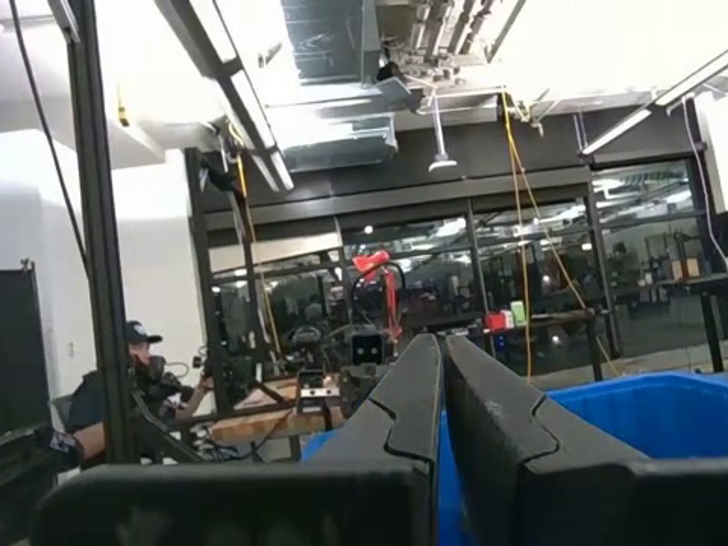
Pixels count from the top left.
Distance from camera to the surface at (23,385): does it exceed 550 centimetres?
no

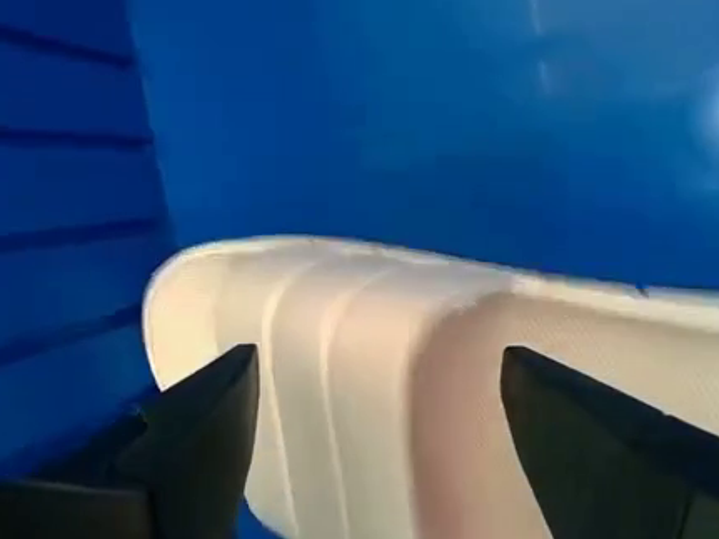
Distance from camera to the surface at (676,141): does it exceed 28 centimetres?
no

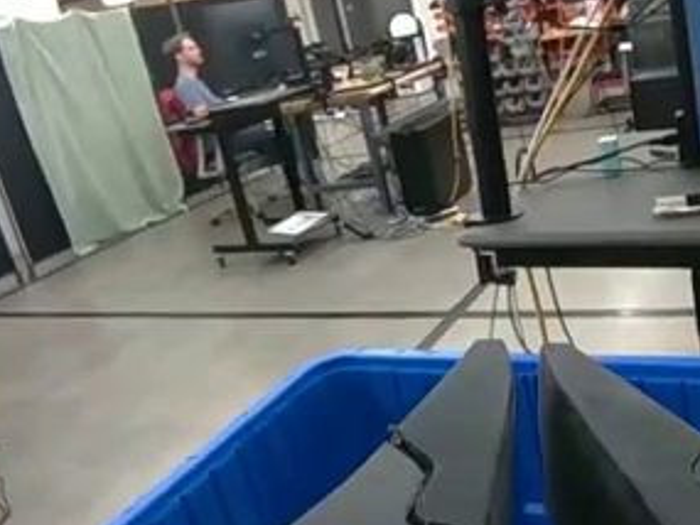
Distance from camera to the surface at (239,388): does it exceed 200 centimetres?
yes

